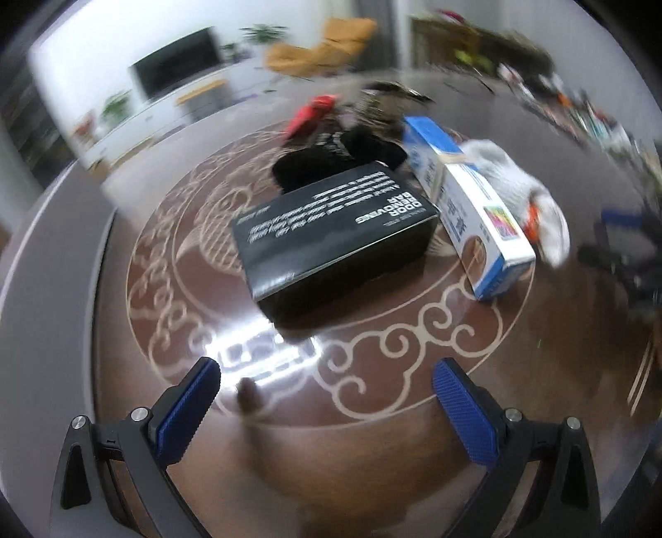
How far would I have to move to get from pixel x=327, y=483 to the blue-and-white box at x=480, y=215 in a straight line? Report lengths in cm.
16.1
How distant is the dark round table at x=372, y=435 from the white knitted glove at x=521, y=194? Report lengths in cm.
17.2
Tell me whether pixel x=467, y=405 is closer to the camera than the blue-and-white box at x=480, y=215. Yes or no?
Yes
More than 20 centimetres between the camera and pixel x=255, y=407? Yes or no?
No
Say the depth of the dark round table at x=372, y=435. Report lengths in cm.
11.2
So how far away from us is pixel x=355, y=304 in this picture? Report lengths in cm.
14.9
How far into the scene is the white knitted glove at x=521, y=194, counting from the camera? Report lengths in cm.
12.2
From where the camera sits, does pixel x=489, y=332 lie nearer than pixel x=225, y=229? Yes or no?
Yes
